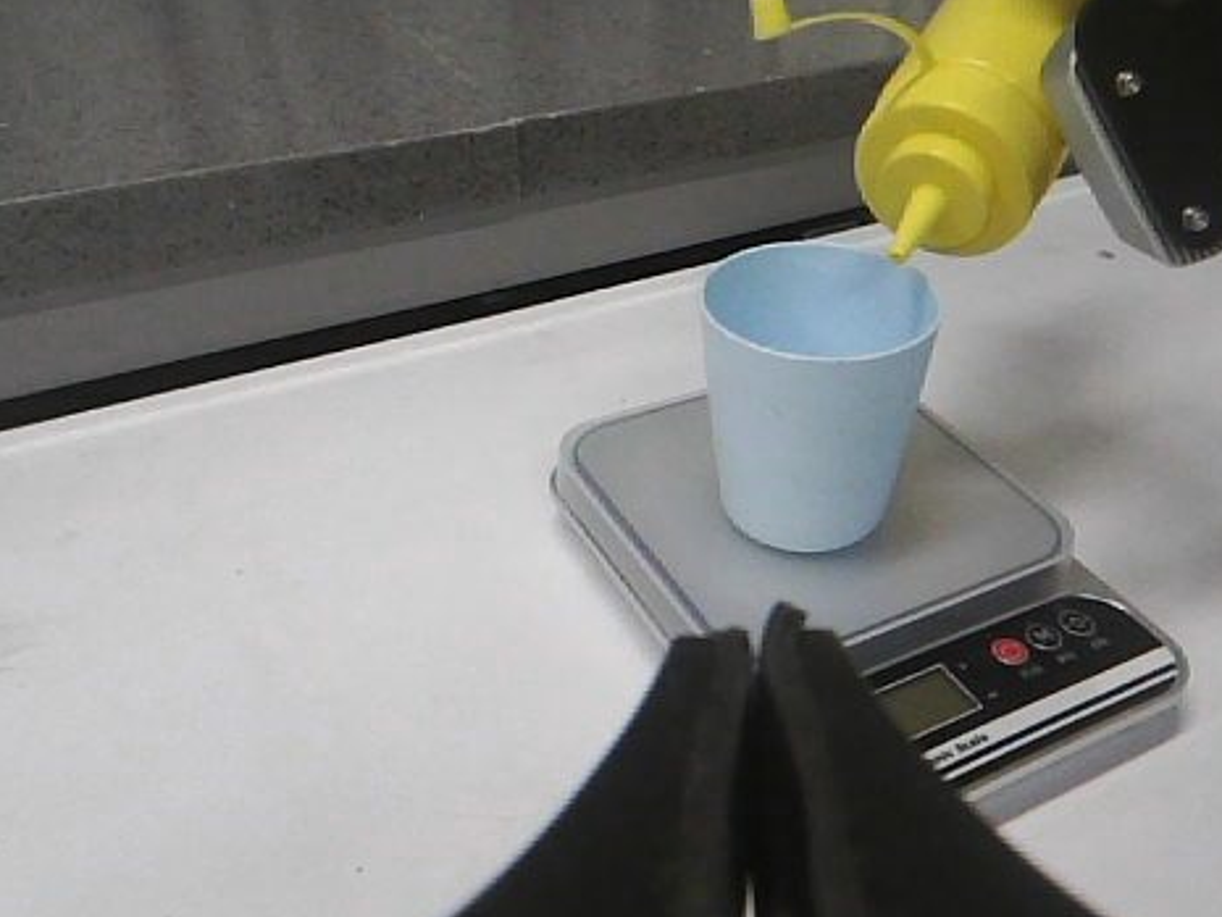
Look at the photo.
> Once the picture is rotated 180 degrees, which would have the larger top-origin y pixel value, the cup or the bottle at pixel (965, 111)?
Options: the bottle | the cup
the bottle
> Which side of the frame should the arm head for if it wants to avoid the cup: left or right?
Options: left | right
left
